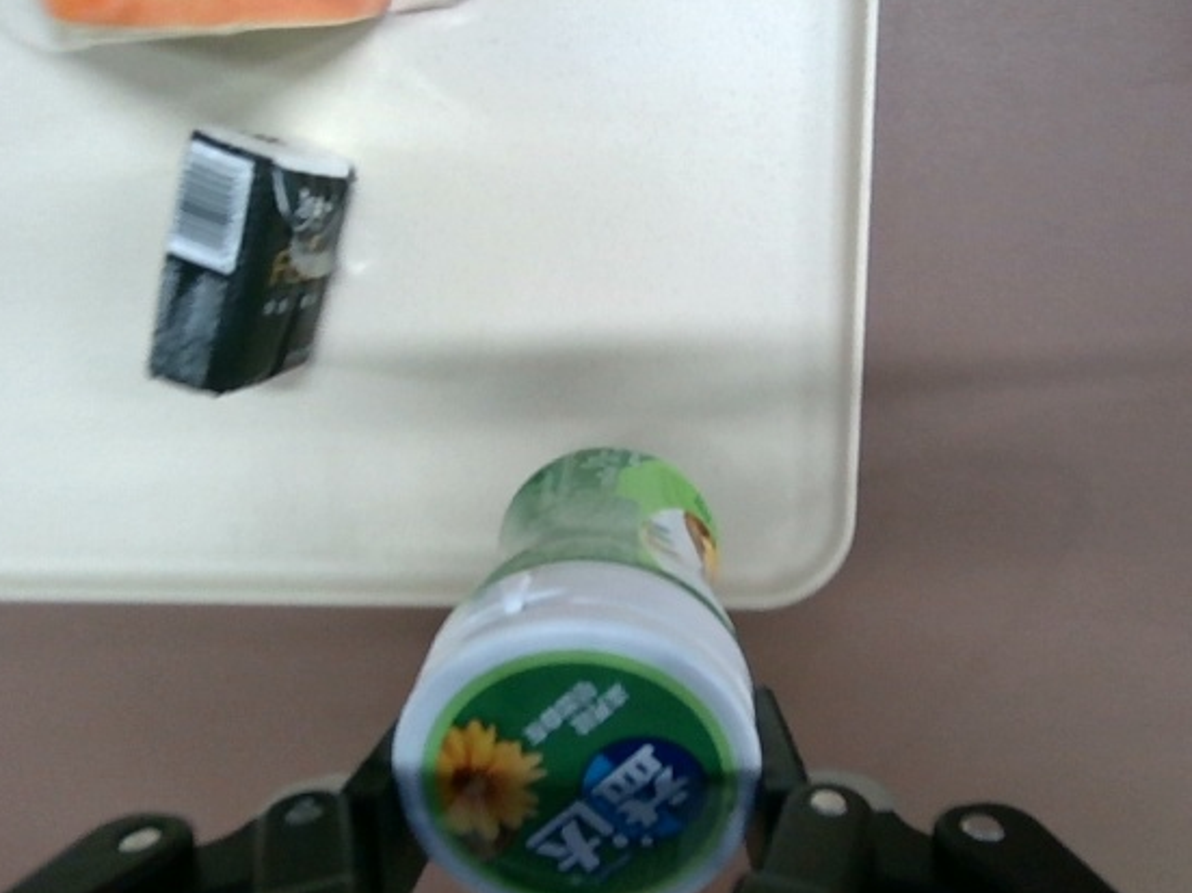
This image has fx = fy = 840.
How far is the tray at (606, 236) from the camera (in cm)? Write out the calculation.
True size ~ 20.4 cm
Opposite edges: (414, 16), (414, 604)
Apparent size = 604 - 16 = 588 px
Depth = focal length * true size / apparent size = 840 * 20.4 / 588 = 29.1 cm
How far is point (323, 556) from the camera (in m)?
0.31
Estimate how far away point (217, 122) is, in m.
0.27
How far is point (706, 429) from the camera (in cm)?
29.0
